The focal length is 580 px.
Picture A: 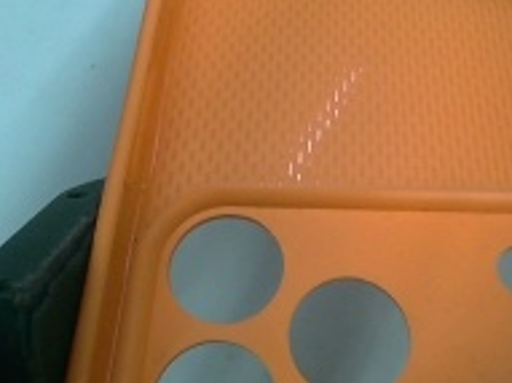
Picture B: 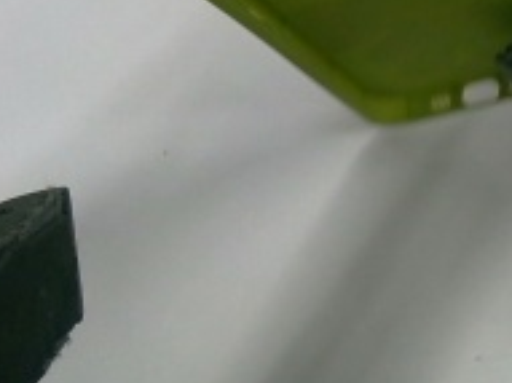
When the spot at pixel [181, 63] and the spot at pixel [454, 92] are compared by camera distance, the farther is the spot at pixel [181, 63].
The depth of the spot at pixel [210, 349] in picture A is 16.5 cm.
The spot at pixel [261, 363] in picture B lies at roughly 17.8 cm from the camera.
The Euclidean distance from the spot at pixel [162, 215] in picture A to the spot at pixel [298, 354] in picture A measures 9.1 cm.
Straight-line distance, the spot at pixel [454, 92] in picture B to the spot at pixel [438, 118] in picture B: 3.3 cm.
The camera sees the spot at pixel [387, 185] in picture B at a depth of 20.5 cm.
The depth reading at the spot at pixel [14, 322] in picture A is 6.6 cm.
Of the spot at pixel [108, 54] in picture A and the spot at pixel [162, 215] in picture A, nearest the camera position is the spot at pixel [162, 215] in picture A.
